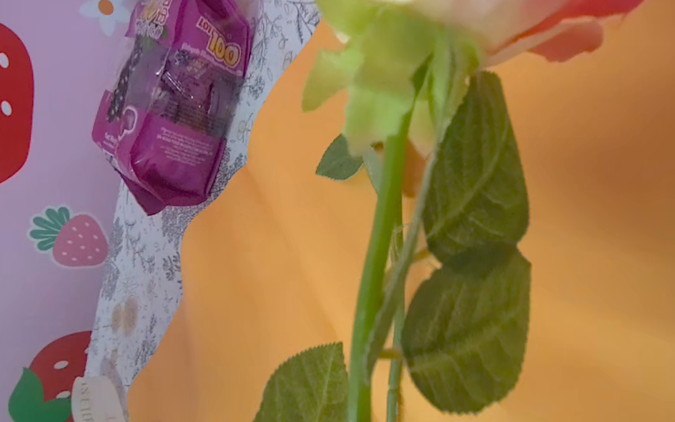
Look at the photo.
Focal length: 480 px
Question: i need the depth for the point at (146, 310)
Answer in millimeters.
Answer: 486

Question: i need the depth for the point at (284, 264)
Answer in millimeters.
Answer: 319

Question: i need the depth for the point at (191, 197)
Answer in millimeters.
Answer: 410

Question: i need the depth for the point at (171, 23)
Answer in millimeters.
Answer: 366

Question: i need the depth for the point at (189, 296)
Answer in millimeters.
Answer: 399

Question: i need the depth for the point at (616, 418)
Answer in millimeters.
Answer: 161

